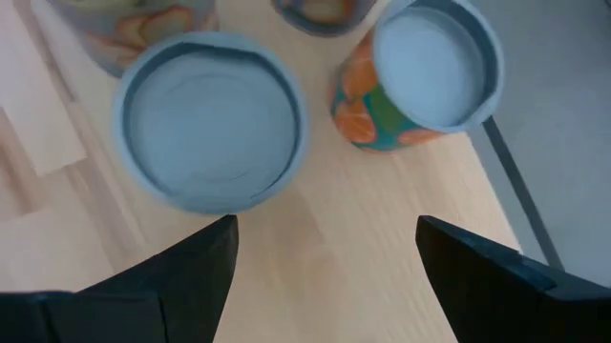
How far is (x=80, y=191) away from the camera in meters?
0.273

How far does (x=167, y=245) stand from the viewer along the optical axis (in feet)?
0.937

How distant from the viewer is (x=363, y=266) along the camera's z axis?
0.565ft

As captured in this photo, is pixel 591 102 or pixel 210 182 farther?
pixel 591 102

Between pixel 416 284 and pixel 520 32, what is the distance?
1931mm

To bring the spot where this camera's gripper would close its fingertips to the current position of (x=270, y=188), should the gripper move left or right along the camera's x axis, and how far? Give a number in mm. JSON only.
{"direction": "left", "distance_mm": 22}

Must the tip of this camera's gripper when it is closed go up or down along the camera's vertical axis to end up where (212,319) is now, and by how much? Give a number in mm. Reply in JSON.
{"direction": "down", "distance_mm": 21}

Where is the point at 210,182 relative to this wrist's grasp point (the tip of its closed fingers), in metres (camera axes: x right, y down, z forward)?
(-0.041, -0.015, -0.005)

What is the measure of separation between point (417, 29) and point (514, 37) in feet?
6.162

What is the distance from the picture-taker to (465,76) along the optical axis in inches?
5.40

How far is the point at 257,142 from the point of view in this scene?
11.0 centimetres

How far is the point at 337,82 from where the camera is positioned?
0.559 ft

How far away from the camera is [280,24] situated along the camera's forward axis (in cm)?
17.5

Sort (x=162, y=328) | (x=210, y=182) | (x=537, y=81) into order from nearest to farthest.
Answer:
(x=162, y=328) → (x=210, y=182) → (x=537, y=81)

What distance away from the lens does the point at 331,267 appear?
168 mm

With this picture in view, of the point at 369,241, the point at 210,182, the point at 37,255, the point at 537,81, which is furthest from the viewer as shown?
the point at 537,81

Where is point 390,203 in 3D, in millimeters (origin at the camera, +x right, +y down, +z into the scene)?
(51, 17, 180)

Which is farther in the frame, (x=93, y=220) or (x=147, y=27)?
(x=93, y=220)

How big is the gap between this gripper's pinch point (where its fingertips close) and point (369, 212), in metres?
0.073

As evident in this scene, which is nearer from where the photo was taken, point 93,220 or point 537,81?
point 93,220

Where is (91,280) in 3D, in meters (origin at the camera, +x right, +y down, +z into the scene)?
(-0.184, 0.094, 0.267)

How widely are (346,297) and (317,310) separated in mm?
17

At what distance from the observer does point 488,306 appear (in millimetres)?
72

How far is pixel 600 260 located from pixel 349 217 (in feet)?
6.802

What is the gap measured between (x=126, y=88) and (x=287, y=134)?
0.177 feet

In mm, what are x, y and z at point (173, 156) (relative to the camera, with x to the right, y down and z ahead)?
(-43, -6, 102)

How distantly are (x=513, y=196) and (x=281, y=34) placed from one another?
1.651 metres
